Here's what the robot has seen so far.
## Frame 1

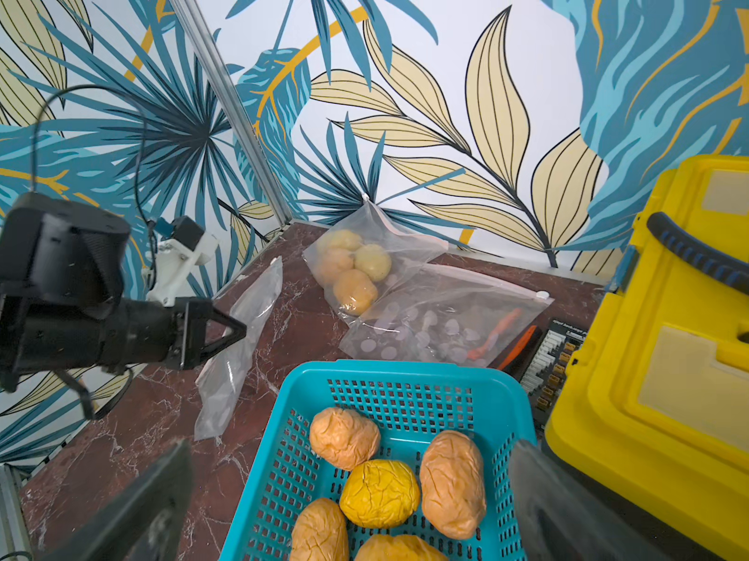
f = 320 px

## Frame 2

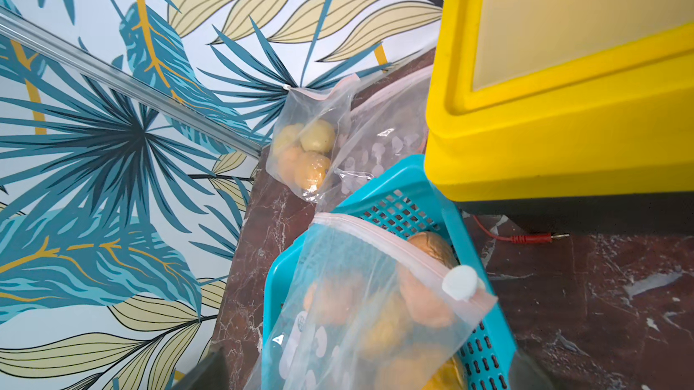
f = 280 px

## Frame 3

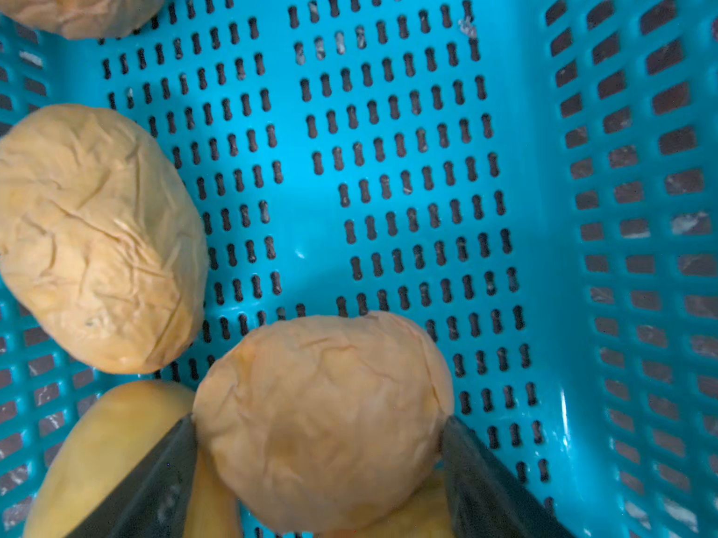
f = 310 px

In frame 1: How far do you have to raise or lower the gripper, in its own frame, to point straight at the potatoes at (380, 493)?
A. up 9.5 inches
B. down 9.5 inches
B
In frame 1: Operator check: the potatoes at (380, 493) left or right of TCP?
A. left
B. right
B
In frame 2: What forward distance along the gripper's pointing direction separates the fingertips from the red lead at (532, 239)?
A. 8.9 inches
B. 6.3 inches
B
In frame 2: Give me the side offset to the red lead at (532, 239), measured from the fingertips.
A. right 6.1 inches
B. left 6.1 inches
A
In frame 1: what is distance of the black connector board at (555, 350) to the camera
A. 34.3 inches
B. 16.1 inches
B
